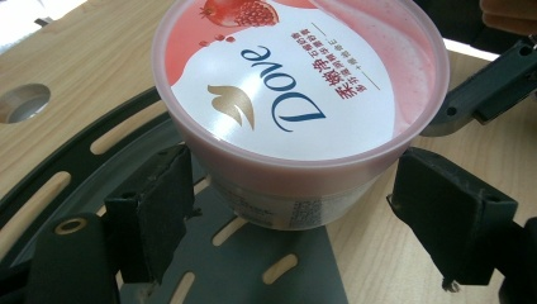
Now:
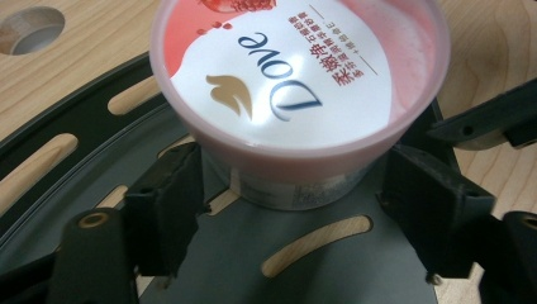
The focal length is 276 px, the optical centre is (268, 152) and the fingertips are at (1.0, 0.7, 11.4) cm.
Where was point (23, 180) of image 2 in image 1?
[24, 219]
